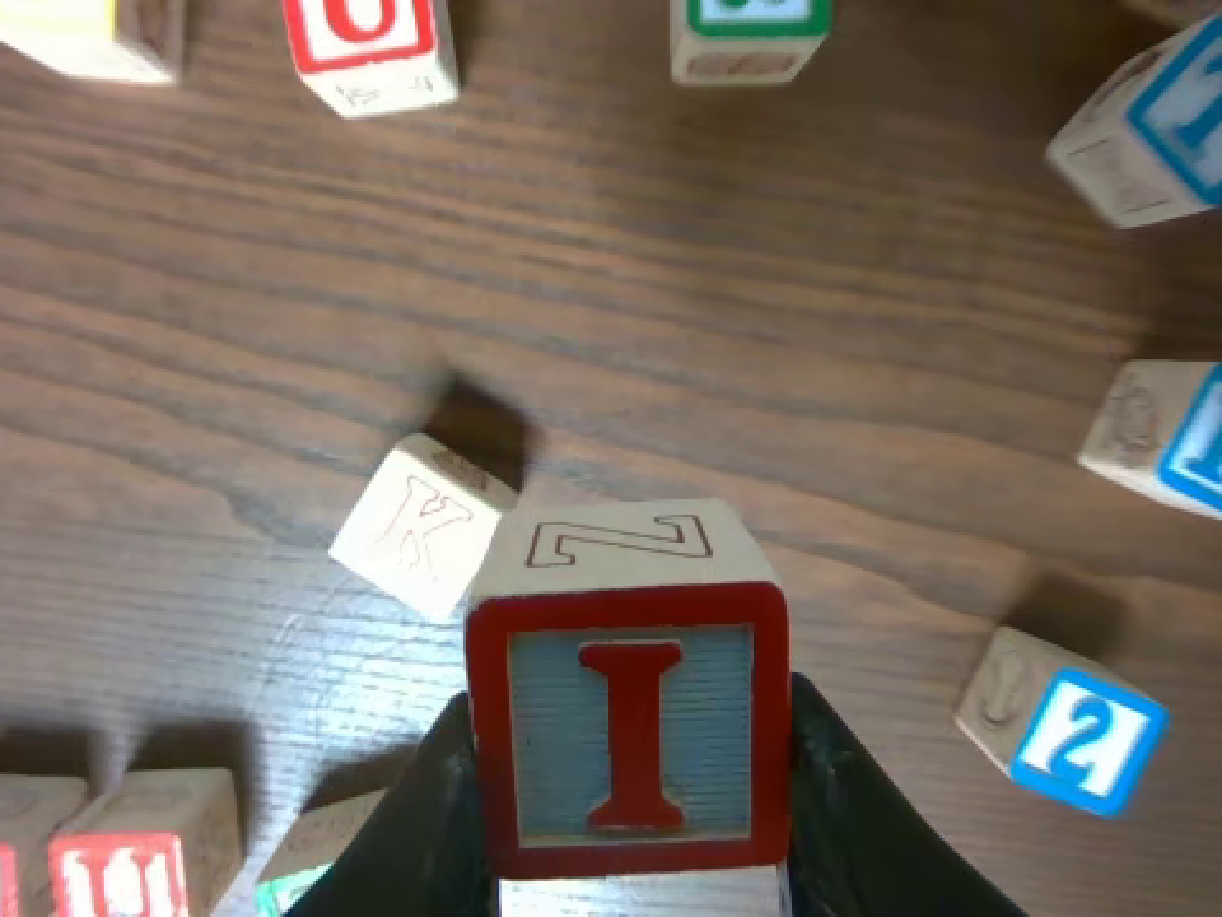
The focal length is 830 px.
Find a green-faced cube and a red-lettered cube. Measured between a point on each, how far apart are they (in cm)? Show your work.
Green-faced cube: pixel (747, 42), depth ≈ 17.1 cm
Red-lettered cube: pixel (372, 47), depth ≈ 16.6 cm
Gap in the image plane ≈ 7.7 cm
Depth gap = 17.1 - 16.6 = 0.5 cm
Straight-line distance = √(gap in the image plane² + depth gap²) = √(7.7² + 0.5²) = 7.7 cm
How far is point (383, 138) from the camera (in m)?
0.200
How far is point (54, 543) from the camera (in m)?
0.211
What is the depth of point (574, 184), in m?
0.202
